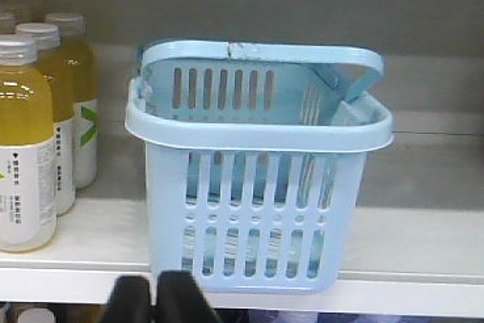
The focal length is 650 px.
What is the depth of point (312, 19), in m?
0.827
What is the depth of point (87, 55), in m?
0.660
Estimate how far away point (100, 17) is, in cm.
83.0
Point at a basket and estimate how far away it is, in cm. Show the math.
Position in the image: (253, 209)
Opposite edges: (252, 292), (262, 43)
Apparent span = √((262 − 252)² + (292 − 43)²) = 249 px
True span ≈ 19.8 cm
Depth = focal length × true span / apparent span = 650 × 19.8 / 249 = 51.7 cm
